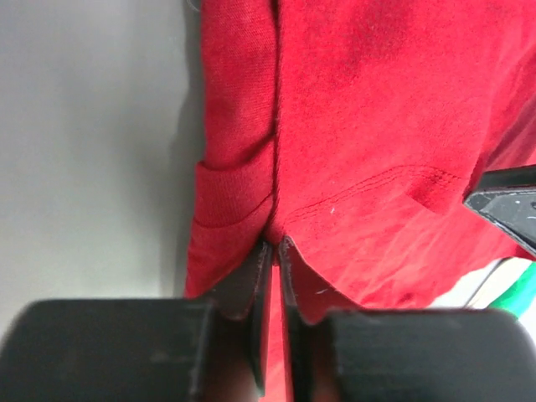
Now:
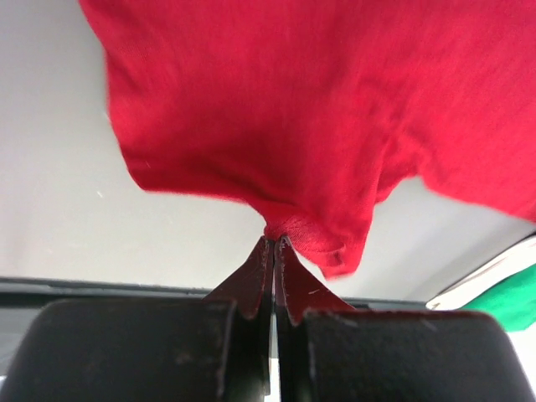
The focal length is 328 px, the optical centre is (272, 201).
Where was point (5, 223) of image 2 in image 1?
out of view
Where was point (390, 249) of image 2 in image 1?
hidden
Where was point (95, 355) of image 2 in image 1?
on the gripper
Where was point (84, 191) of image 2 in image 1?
out of view
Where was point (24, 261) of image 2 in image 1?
out of view
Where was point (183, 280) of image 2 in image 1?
out of view
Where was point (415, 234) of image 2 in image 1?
hidden
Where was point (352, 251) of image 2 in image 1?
hidden
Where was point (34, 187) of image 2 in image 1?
out of view
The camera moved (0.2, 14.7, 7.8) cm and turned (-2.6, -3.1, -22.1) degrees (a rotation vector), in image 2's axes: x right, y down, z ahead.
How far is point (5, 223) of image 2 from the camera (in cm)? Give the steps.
Same point in image 1: out of view, so can't triangulate
Depth ≈ 18.4 cm
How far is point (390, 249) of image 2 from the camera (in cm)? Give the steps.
Same point in image 1: hidden, so can't triangulate
Depth ≈ 31.7 cm
